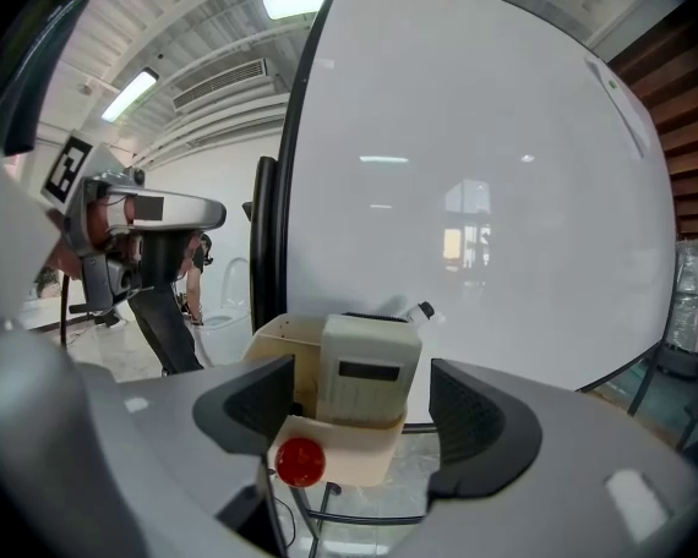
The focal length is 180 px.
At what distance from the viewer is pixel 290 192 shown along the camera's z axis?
0.182 m

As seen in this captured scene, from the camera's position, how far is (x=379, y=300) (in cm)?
19.4

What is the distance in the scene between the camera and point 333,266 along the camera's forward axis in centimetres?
19.2

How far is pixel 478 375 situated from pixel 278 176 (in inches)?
9.01

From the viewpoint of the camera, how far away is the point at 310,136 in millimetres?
171

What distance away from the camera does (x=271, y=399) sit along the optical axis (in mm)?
66

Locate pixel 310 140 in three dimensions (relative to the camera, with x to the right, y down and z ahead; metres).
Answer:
(-0.044, -0.152, 0.171)

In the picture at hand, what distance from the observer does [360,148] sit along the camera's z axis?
0.169 meters

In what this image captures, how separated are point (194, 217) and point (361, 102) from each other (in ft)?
0.687

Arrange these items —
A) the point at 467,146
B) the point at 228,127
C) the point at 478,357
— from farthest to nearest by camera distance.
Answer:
the point at 228,127 → the point at 478,357 → the point at 467,146

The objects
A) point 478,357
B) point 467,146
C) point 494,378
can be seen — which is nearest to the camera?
point 494,378

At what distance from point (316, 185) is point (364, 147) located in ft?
0.215

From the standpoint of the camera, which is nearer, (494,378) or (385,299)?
(494,378)

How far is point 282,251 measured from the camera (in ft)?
0.628

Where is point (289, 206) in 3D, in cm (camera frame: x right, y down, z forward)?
(-6.4, -7.7, 18.5)

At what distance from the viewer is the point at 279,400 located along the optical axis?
0.238 ft

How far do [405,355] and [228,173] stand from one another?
10.049ft

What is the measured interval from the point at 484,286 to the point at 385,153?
0.598 ft

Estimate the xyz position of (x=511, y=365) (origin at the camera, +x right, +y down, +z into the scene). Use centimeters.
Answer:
(22.2, 12.3, 19.1)

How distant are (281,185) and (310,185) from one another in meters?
0.032

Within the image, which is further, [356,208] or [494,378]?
[356,208]

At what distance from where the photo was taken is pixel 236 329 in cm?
170.6

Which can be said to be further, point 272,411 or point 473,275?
point 473,275
